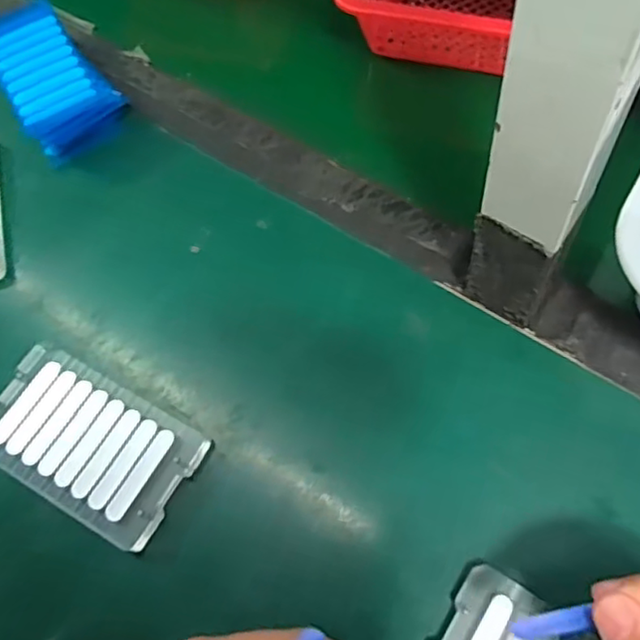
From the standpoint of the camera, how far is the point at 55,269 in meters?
0.439

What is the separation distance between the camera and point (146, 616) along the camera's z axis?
34.4cm

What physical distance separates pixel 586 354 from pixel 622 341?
0.074 feet

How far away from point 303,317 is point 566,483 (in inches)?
6.99

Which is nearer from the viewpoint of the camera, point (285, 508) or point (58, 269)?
point (285, 508)

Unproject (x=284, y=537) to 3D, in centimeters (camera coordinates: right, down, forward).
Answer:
(-1.7, 11.4, 34.8)

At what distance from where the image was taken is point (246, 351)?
39.1 cm

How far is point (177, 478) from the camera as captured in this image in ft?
1.190

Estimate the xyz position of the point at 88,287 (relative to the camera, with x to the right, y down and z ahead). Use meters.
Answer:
(-0.146, -0.022, 0.427)

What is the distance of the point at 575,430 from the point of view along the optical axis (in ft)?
1.129

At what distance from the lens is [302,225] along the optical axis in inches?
16.47

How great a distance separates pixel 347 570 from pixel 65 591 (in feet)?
0.479

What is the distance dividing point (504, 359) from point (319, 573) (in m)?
0.155

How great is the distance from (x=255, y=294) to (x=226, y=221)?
2.30 inches

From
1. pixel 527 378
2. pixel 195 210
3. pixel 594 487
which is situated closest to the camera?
pixel 594 487

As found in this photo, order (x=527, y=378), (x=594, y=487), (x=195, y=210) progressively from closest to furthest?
1. (x=594, y=487)
2. (x=527, y=378)
3. (x=195, y=210)

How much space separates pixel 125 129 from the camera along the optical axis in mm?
467

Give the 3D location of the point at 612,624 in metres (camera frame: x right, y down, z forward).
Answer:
(0.100, 0.104, 0.215)

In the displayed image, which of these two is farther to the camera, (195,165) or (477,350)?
(195,165)

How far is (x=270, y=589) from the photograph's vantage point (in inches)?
13.39

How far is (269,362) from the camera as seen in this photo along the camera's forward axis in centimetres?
38.6

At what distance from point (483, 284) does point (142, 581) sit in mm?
237

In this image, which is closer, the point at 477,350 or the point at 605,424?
the point at 605,424
